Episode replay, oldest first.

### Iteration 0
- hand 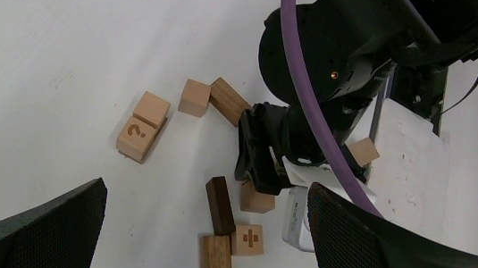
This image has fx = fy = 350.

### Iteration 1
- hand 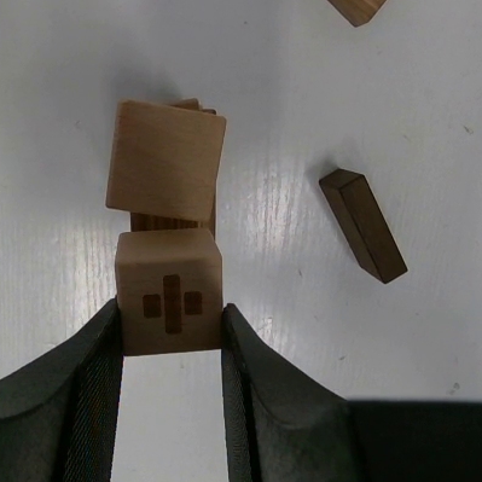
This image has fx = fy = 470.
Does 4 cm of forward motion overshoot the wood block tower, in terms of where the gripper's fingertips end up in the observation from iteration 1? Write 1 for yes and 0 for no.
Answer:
1
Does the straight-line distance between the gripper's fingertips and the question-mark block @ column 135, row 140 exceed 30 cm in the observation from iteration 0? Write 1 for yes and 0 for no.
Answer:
0
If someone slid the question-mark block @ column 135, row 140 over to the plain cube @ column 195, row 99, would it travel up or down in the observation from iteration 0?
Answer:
up
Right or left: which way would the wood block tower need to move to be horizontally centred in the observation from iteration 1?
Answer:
right
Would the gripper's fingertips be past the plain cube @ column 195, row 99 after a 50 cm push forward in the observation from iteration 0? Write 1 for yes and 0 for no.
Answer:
1
